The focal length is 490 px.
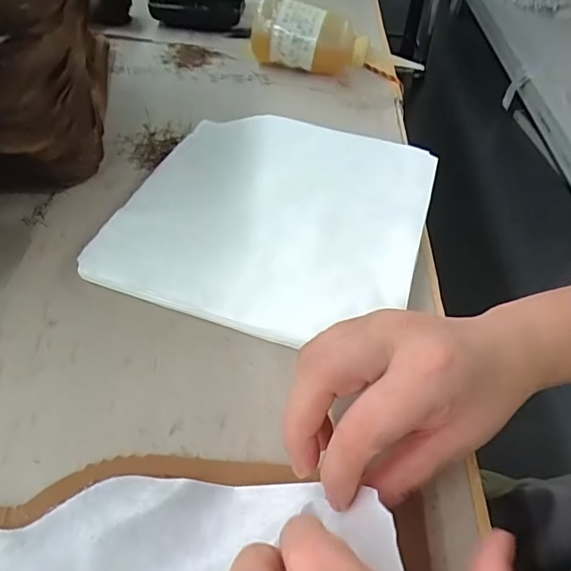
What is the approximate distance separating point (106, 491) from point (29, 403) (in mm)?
69

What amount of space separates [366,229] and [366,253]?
0.025m

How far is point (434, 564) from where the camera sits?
0.766 ft

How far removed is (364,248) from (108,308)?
0.178m

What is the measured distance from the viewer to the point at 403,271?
13.37 inches

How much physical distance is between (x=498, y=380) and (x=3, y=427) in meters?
0.249

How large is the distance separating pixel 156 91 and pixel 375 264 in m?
0.290

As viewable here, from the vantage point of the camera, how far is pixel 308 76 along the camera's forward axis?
0.516m

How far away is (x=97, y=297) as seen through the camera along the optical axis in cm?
31.8

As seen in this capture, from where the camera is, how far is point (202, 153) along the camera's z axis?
402mm

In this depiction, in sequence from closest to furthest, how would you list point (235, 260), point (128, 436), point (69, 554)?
point (69, 554) → point (128, 436) → point (235, 260)

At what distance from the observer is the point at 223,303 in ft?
1.002

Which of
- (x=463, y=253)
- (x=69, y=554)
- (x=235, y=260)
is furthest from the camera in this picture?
(x=463, y=253)

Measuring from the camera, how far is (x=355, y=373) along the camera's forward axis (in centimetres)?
20.6

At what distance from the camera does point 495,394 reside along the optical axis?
0.727 ft

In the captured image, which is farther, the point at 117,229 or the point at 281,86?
the point at 281,86

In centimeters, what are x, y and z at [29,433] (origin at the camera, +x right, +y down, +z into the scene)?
(-13.4, 7.8, 25.9)

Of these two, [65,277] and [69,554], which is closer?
[69,554]

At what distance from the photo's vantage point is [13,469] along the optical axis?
246 millimetres

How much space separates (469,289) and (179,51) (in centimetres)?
156.0

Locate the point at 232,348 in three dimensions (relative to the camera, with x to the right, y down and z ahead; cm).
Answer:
(-3.3, 3.8, 30.2)

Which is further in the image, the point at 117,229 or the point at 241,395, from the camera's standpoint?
the point at 117,229

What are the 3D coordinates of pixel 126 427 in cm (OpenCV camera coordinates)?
(-8.5, 7.6, 26.5)
